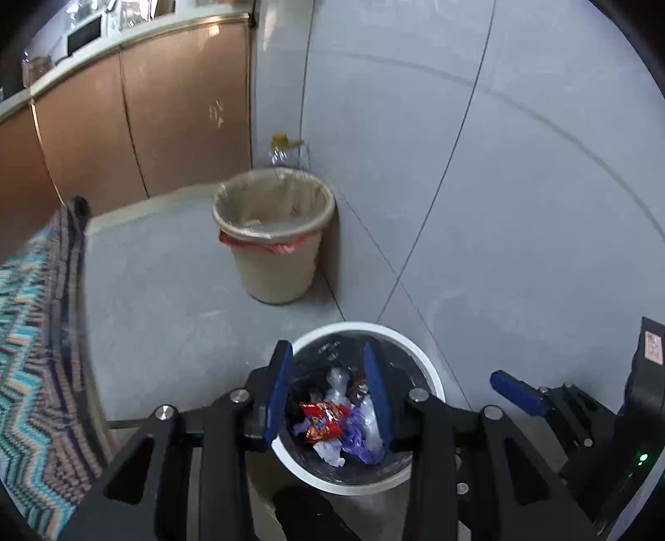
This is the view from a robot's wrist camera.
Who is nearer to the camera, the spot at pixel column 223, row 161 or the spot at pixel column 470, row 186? the spot at pixel column 470, row 186
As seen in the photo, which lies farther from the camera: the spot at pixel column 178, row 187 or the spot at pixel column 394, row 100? the spot at pixel column 178, row 187
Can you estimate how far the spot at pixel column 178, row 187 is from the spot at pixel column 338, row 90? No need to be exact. 77 centimeters
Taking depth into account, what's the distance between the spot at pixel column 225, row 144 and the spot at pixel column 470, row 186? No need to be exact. 89 centimeters
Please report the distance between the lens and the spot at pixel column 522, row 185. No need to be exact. 16 centimeters
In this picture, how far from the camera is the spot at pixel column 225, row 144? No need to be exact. 80 centimeters
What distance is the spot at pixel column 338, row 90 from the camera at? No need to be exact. 42 centimeters
